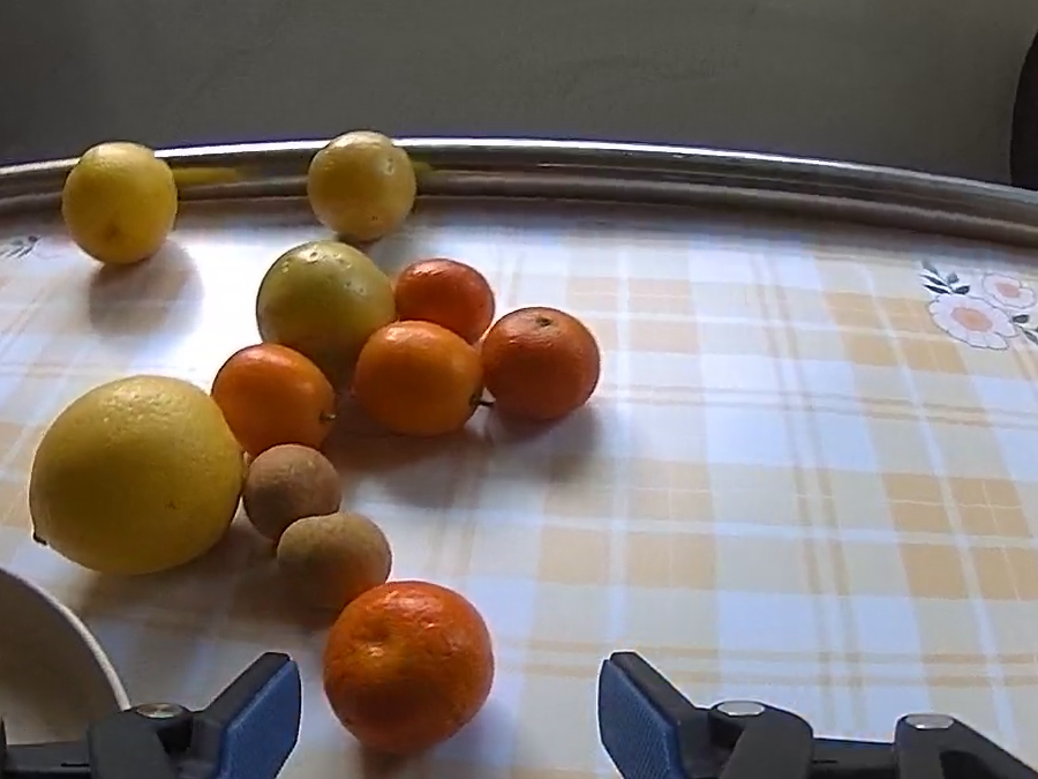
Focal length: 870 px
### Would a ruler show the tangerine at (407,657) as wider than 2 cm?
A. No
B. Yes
B

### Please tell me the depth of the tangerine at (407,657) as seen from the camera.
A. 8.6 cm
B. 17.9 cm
B

